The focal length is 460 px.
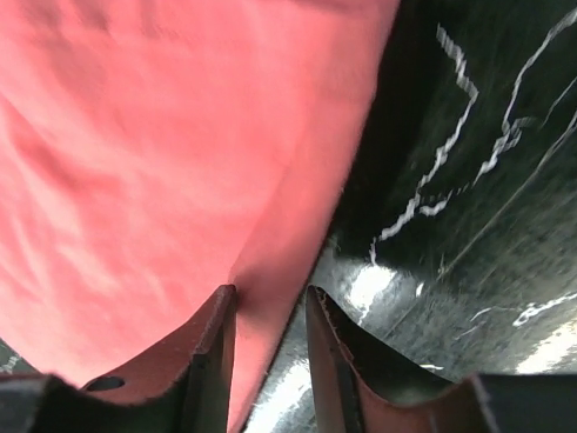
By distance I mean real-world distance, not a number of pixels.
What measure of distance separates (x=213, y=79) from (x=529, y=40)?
0.09 m

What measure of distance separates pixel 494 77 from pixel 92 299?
0.17m

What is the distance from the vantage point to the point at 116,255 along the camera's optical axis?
178 millimetres

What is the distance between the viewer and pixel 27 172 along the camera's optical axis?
183 millimetres

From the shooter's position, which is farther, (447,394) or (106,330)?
(106,330)

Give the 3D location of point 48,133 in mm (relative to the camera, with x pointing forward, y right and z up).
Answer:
(170, -90, 31)

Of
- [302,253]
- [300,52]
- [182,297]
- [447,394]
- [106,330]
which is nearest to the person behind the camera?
[447,394]

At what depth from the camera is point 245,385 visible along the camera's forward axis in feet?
0.60

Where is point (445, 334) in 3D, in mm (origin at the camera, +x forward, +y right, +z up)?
(158, 54, -41)

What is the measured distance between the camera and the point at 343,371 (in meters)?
0.08

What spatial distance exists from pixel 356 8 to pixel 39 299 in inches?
7.07

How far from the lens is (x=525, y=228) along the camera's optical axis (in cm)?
13.6

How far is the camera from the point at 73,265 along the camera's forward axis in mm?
188

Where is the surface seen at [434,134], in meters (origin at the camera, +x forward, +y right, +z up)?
(0.137, 0.043, 0.024)

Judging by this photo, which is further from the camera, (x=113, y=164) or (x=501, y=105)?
(x=113, y=164)

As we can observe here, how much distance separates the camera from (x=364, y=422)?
0.05 meters

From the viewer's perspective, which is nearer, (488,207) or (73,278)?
(488,207)

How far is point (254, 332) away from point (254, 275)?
0.94 inches

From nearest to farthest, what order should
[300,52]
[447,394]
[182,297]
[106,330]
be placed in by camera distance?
1. [447,394]
2. [300,52]
3. [182,297]
4. [106,330]

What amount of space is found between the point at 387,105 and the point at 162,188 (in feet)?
0.26

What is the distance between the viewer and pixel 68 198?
0.18 m

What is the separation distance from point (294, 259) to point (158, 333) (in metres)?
0.07

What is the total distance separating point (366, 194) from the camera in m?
0.15
